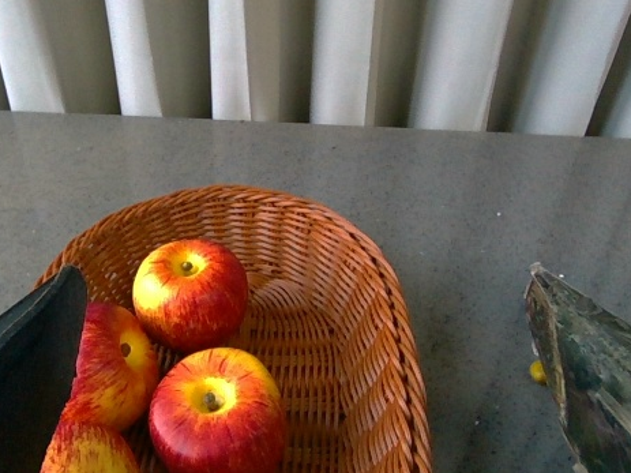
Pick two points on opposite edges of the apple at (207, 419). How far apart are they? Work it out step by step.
Physical size ~ 6.7 cm
Edges: (149, 419), (285, 419)
Apparent size = 285 - 149 = 136 px
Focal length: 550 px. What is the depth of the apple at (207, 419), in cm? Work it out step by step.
Distance from the camera = focal length * physical size / apparent size = 550 * 6.7 / 136 = 27.1 cm
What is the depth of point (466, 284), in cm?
44.6
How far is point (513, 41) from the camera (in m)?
0.625
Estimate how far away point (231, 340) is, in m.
0.375
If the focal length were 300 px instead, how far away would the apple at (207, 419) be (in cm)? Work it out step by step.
Distance from the camera = focal length * physical size / apparent size = 300 * 6.7 / 136 = 14.8 cm
